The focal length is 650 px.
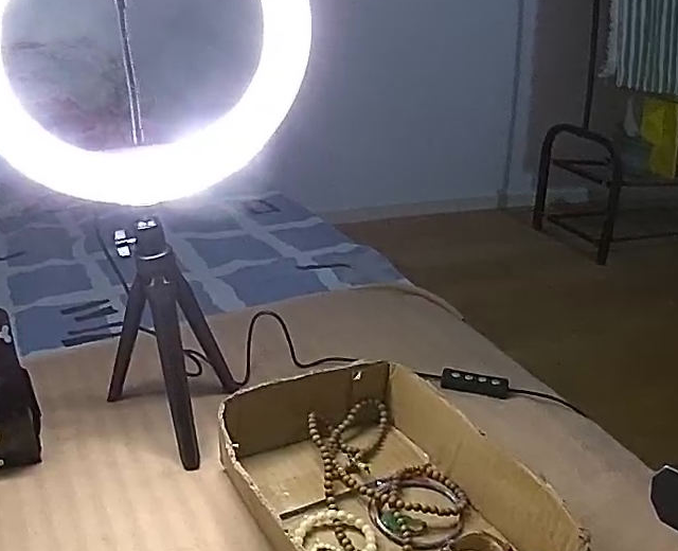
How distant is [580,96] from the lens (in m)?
2.402

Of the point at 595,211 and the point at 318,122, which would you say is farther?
the point at 595,211

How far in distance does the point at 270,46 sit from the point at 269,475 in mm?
330

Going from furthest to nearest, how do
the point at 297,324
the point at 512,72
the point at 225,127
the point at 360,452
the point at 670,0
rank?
the point at 512,72 > the point at 670,0 > the point at 297,324 > the point at 360,452 > the point at 225,127

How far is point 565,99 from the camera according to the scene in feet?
7.780

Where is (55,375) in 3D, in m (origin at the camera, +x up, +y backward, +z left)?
(-0.099, -0.630, 0.294)

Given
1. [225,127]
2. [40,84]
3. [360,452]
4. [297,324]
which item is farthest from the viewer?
[40,84]

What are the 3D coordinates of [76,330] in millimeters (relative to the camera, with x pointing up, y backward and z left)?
(-61, -754, 319)

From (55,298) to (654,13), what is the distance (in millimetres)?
2015

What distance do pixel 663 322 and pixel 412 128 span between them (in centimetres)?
101.1

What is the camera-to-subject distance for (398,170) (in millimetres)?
2187

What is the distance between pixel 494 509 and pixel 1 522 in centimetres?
38.3

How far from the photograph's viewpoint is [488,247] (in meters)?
2.041

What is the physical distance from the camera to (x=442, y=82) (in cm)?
212.9

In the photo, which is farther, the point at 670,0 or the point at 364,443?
the point at 670,0

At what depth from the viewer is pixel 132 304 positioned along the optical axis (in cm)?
54.4

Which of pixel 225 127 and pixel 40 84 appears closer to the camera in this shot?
pixel 225 127

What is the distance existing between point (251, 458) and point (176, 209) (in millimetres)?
786

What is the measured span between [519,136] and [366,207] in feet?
2.224

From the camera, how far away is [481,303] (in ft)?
5.466

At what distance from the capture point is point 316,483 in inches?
19.50

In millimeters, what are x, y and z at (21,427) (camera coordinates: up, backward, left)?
(-120, -482, 260)

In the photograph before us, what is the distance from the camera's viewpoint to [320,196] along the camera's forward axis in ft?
6.848
